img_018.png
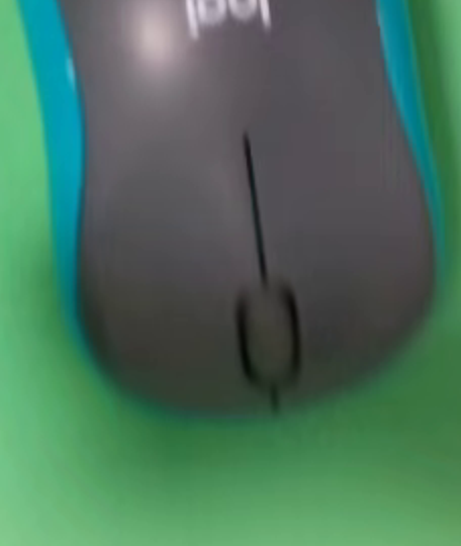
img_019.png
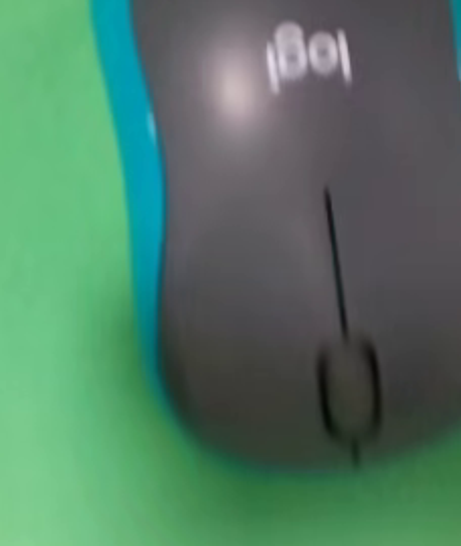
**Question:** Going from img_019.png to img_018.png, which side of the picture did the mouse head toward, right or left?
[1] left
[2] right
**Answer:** [1]

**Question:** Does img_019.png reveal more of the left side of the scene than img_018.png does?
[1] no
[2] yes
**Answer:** [2]

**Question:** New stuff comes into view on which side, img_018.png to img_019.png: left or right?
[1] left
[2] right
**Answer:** [1]

